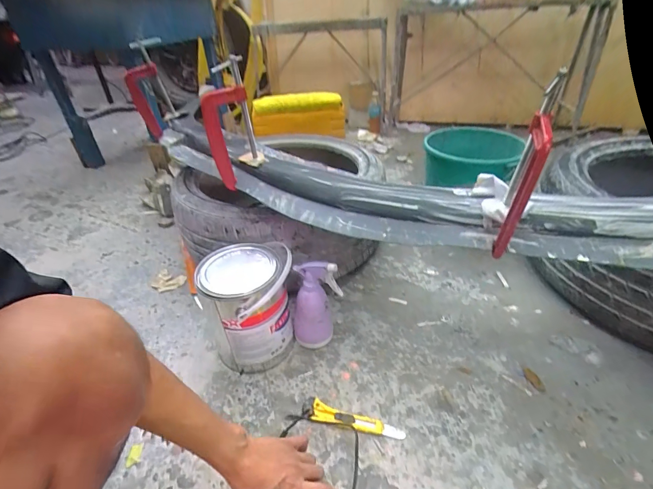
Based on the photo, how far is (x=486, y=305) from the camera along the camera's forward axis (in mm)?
830

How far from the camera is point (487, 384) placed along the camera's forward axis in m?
0.657

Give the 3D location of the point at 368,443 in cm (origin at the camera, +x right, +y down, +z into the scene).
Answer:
(7.0, 33.0, 57.3)

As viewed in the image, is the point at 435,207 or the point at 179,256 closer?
the point at 435,207

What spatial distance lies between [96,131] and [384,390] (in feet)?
7.508

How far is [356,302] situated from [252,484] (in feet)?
1.524

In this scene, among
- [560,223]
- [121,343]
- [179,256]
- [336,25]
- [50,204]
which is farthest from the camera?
[336,25]

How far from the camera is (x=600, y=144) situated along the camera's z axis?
0.965m

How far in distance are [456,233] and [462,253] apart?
47.9 cm

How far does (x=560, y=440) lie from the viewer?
0.567 meters

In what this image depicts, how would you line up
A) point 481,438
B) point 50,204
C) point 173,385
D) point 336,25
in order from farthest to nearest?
point 336,25
point 50,204
point 481,438
point 173,385

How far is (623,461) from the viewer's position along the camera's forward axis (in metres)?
0.541

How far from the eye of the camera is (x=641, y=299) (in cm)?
65.5

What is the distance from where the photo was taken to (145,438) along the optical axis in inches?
23.64

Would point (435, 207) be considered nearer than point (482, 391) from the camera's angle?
Yes

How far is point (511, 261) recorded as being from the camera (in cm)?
95.0

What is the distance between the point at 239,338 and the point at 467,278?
1.968ft

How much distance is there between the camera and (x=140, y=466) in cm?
56.1

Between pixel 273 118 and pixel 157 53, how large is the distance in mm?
1402

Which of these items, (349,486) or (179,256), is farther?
(179,256)

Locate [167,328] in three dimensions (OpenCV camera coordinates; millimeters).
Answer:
(-375, 197, 816)

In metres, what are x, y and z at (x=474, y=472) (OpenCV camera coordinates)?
(0.229, 0.353, 0.535)

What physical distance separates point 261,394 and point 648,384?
2.360 ft
